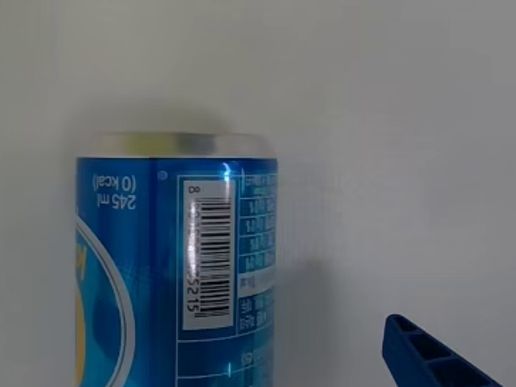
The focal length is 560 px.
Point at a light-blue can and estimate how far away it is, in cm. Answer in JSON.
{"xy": [176, 374], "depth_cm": 12.6}
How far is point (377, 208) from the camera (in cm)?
17.1
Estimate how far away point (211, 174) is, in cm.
12.5
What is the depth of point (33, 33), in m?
0.17
